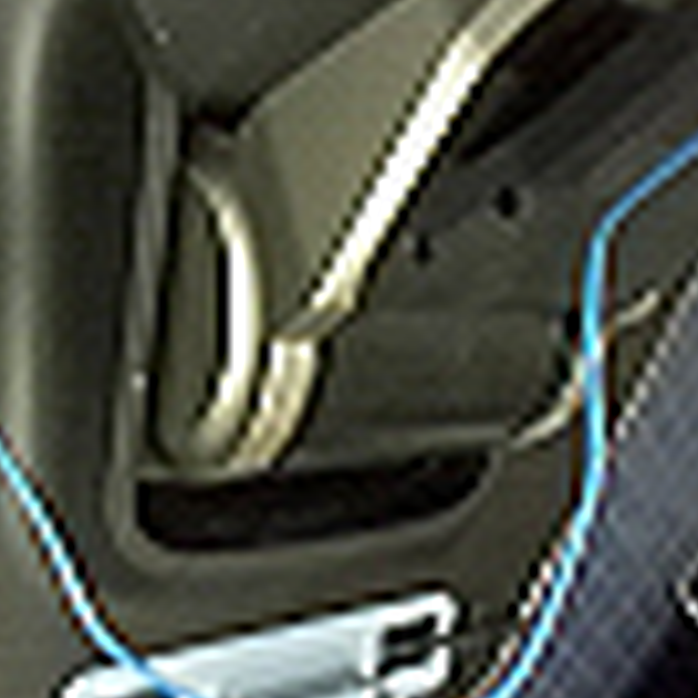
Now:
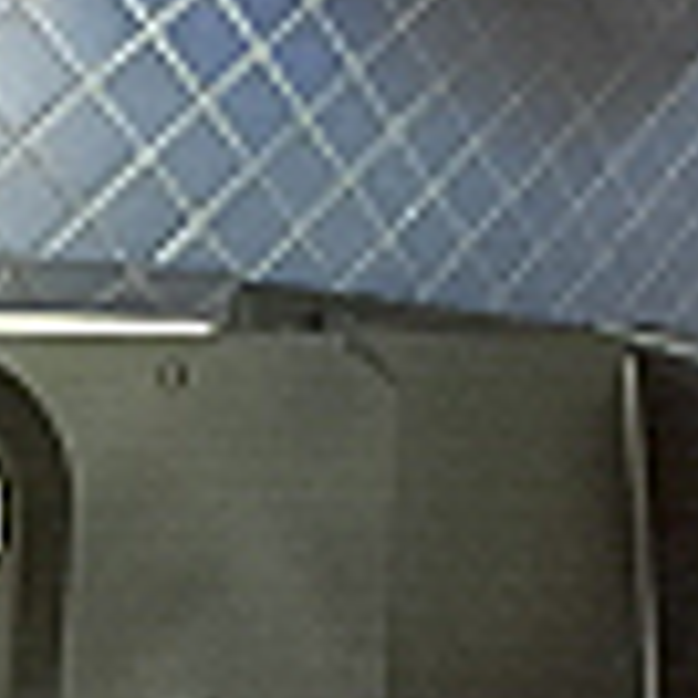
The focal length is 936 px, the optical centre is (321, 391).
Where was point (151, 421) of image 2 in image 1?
out of view
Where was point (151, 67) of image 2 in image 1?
out of view
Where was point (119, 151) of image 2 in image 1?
out of view
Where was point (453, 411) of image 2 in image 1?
out of view
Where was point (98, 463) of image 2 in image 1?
out of view
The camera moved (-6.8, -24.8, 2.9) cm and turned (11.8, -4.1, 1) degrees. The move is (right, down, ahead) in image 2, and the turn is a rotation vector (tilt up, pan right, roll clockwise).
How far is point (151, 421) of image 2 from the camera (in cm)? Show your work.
Same point in image 1: out of view, so can't triangulate
Estimated depth ~ 31.4 cm
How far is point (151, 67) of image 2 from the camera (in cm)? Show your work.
Same point in image 1: out of view, so can't triangulate
Estimated depth ~ 58.0 cm
